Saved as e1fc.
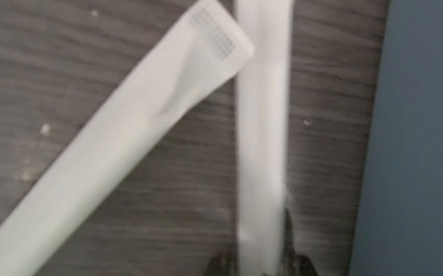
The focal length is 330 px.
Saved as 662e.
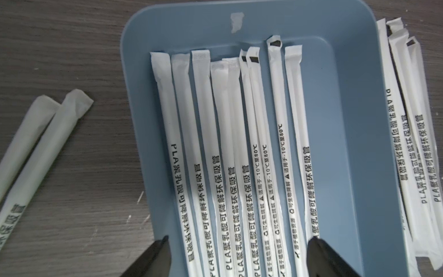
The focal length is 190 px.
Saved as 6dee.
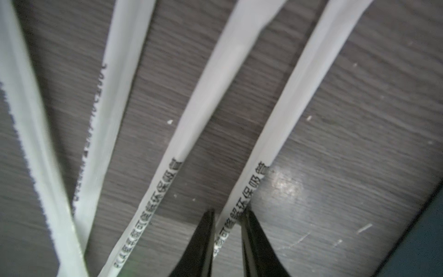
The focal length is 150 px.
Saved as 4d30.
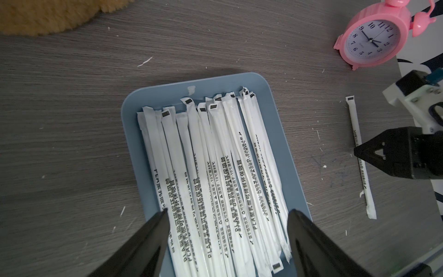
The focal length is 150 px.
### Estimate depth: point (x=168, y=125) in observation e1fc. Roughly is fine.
around 8 centimetres

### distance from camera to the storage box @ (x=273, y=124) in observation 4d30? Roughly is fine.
around 23 centimetres

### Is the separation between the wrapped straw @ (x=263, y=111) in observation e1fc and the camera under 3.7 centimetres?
no

